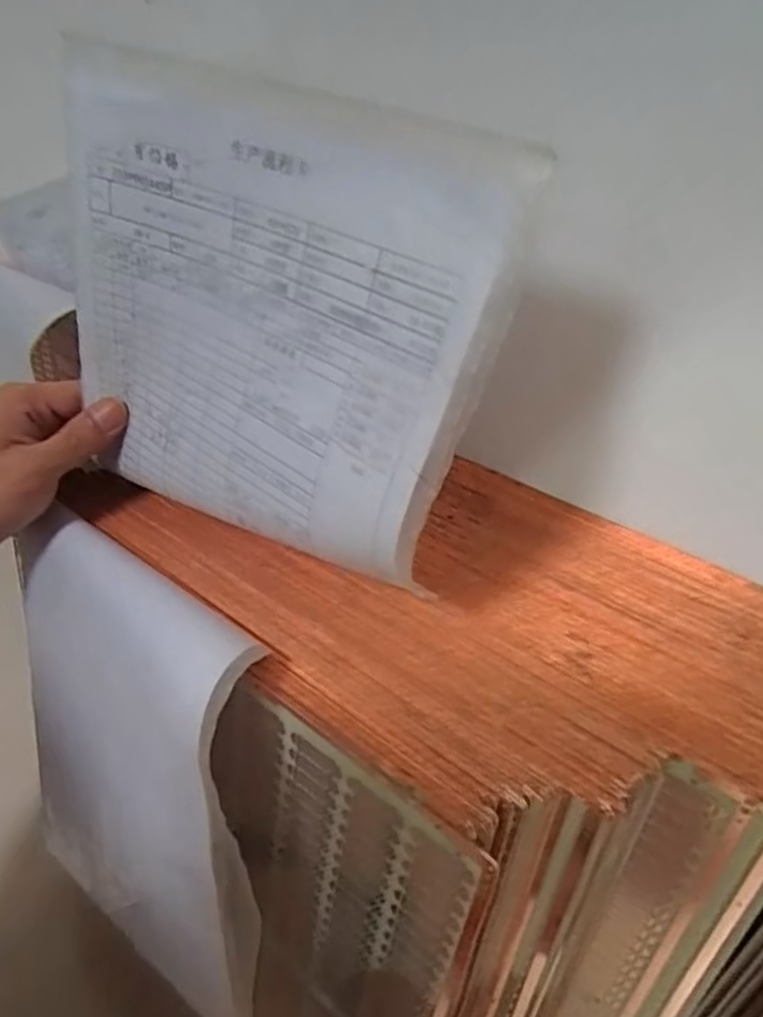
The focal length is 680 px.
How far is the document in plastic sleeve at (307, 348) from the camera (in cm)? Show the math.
Opposite edges: (66, 53), (548, 182)
Real size ≈ 20.9 cm
Apparent size = √((548 − 66)² + (182 − 53)²) = 499 px
Depth = focal length × real size / apparent size = 680 × 20.9 / 499 = 28.5 cm
